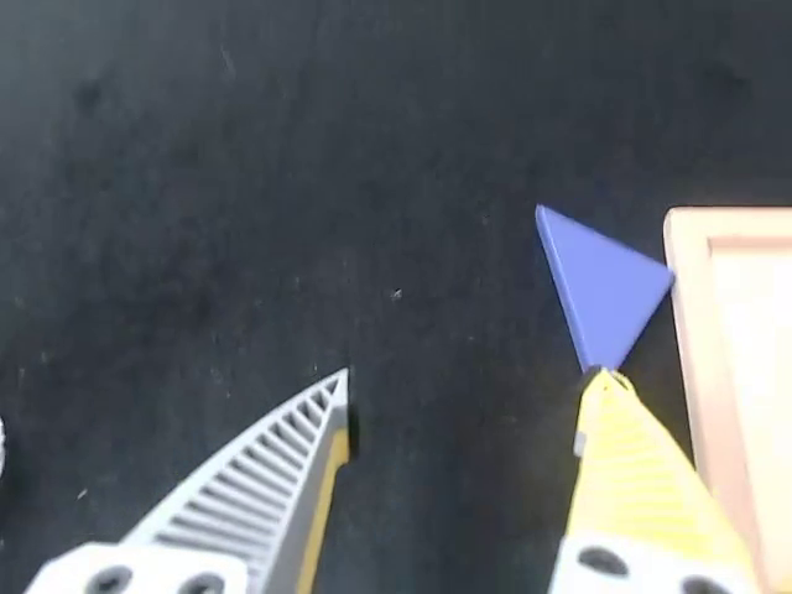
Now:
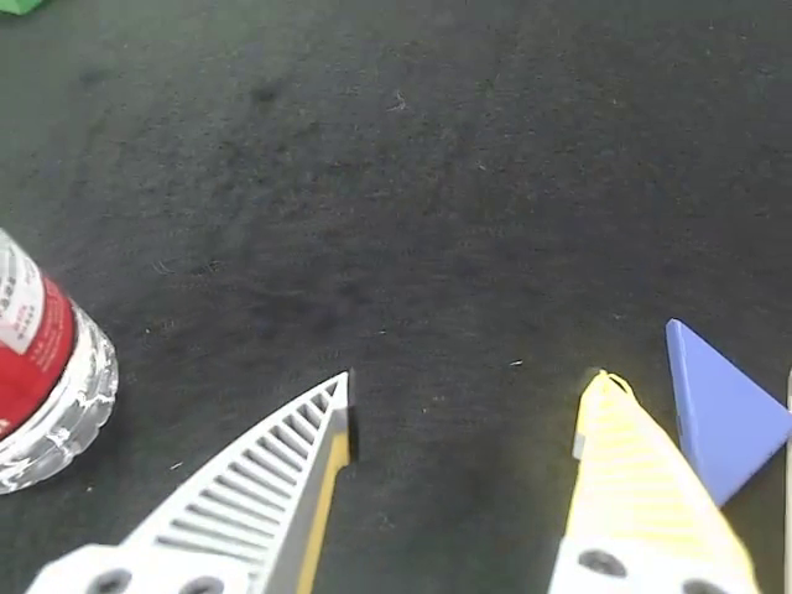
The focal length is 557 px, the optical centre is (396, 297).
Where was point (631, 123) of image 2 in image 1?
[465, 28]
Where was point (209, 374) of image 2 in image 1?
[95, 395]
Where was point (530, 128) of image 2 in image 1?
[367, 58]
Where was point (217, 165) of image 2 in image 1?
[54, 182]
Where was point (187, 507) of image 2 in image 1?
on the gripper
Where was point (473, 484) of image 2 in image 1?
[380, 422]
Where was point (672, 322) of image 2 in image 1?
[538, 211]
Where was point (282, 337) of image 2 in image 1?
[162, 337]
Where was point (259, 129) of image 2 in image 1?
[90, 132]
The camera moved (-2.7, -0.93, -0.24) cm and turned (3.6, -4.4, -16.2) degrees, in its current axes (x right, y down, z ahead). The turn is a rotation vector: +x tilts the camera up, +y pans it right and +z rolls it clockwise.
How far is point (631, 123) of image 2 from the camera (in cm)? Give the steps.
Same point in image 1: (465, 28)
Lens distortion: small
Without the rotation = (465, 28) rotated by (-3.6, 4.4, 16.2) degrees = (573, 101)
Parallax in x = 573 − 631 = -58 px
Pixels from centre = 573 − 396 = 177 px
Depth = (focal length × move right − pixels from centre × move ahead) / parallax = (557 × (-2.7) − 177 × (-0.24)) / (-58) = (-1503.9 − (-42.48)) / (-58) = -1461.42 / (-58) = 25.2 cm
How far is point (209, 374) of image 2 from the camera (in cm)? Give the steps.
Same point in image 1: (95, 395)
Lens distortion: small
Without the rotation = (95, 395) rotated by (-3.6, 4.4, 16.2) degrees = (126, 347)
Parallax in x = 126 − 209 = -83 px
Pixels from centre = 126 − 396 = -270 px
Depth = (focal length × move right − pixels from centre × move ahead) / parallax = (557 × (-2.7) − (-270) × (-0.24)) / (-83) = (-1503.9 − 64.8) / (-83) = -1568.7 / (-83) = 18.9 cm
